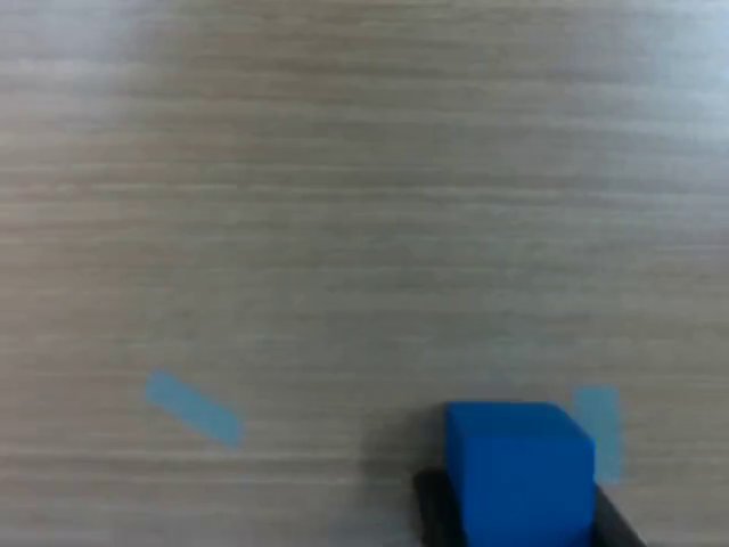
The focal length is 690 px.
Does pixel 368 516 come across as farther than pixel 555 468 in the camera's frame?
Yes

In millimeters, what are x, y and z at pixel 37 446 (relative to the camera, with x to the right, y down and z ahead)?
(-74, 39, 159)

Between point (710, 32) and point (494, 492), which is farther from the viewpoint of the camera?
point (710, 32)

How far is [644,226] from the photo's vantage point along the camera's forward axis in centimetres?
15.8

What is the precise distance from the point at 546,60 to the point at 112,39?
0.093 meters

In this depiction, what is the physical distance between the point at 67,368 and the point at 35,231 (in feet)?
0.102

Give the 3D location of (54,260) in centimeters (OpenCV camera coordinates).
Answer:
(-6.8, -0.3, 15.4)

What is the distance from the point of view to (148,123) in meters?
0.151

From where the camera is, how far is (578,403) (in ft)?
0.535

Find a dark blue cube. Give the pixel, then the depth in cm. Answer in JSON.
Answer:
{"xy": [518, 472], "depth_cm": 13.3}

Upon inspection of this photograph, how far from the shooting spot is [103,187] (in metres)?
0.152

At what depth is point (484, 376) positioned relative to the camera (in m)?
0.161

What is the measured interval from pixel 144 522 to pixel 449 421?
7.5 cm

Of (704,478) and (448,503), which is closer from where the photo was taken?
(448,503)

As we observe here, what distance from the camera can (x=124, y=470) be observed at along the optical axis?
161 mm

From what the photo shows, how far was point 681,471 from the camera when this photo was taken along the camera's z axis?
16.6cm

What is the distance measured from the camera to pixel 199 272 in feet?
0.510

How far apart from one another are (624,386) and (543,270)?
0.034 meters
